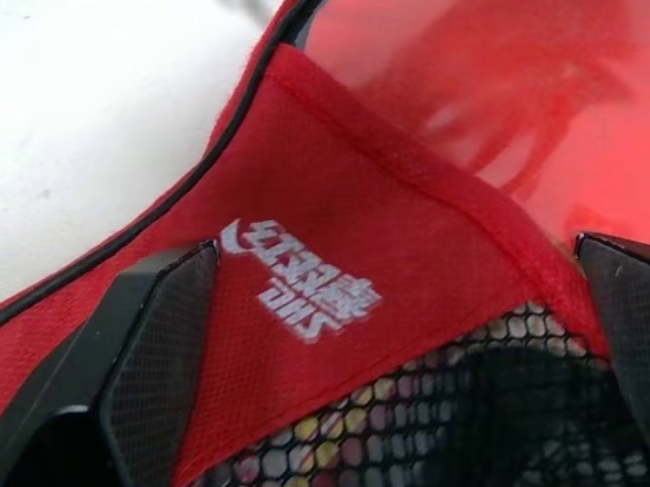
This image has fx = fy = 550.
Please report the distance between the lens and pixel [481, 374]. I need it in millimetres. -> about 90 millimetres
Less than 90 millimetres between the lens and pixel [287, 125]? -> no
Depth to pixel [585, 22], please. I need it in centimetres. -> about 12.9 centimetres
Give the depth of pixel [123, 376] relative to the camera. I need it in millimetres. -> about 65 millimetres
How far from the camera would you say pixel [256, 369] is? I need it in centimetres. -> about 9.2 centimetres
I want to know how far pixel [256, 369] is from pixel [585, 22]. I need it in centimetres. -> about 11.4 centimetres
